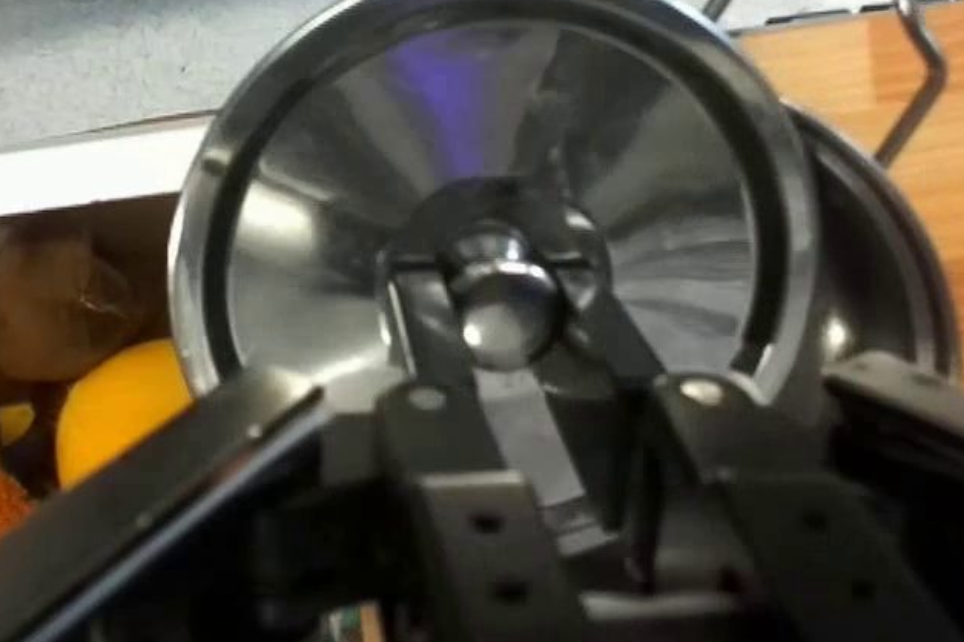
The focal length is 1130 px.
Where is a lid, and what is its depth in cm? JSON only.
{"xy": [524, 71], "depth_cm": 16.5}
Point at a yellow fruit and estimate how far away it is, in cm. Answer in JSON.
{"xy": [128, 397], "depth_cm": 26.5}
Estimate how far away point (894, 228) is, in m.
0.177
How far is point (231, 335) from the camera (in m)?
0.179
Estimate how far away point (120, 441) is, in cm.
25.9
